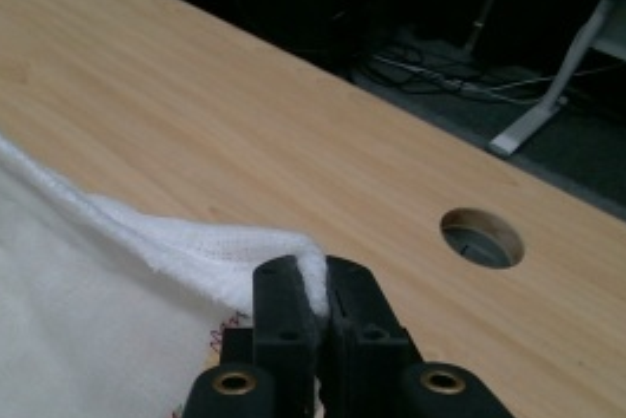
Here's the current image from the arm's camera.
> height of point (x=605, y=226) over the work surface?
0.0 centimeters.
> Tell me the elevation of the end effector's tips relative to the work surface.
11.0 centimeters.
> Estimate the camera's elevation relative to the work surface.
19.7 centimeters.
